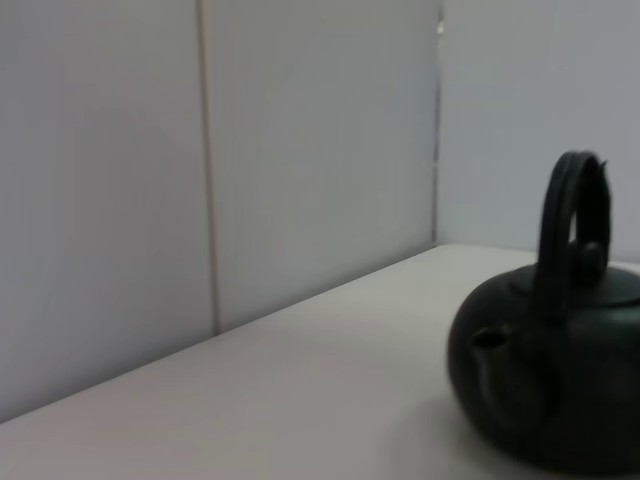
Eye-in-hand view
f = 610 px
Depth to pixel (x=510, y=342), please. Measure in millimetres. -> 267
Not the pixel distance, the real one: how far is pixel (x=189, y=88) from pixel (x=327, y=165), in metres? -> 0.191
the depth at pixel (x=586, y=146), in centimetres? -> 71.2
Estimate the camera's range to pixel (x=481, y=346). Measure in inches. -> 10.3
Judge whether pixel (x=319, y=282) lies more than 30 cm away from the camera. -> yes
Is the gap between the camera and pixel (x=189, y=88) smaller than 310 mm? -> no
